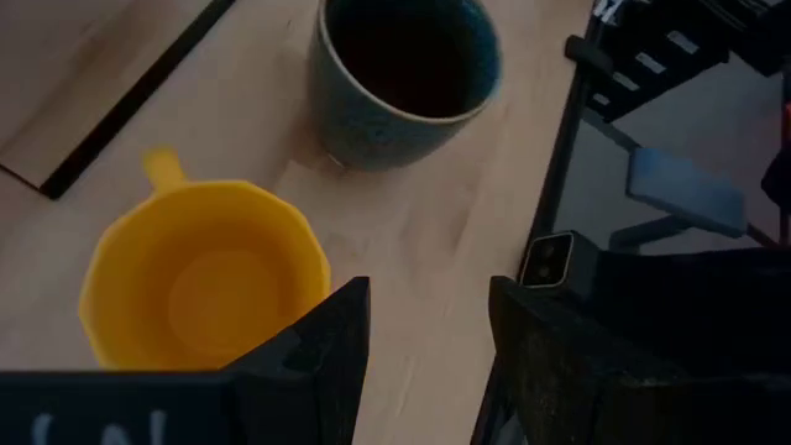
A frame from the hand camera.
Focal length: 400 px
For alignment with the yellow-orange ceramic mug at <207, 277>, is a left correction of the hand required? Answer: Yes
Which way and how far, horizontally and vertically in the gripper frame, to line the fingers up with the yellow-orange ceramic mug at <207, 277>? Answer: Left: 12.3 centimetres; down: 5.3 centimetres
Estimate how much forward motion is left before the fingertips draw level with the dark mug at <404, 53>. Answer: 19.0 centimetres
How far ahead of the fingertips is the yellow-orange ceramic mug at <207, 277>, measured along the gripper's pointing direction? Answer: 11.3 centimetres
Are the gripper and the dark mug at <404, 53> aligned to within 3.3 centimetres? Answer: No
